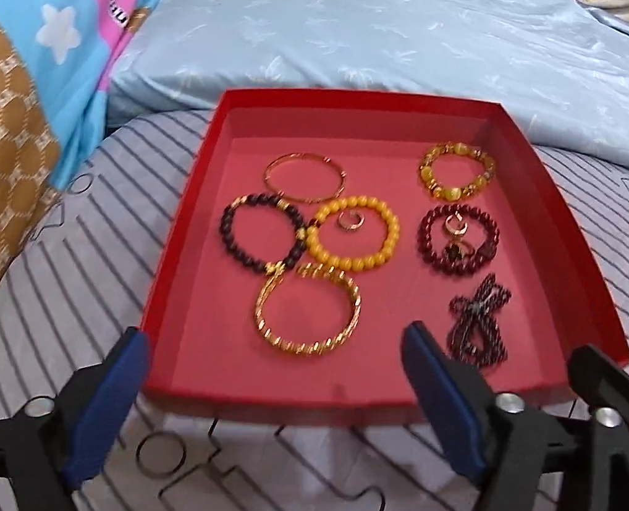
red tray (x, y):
(172, 241)
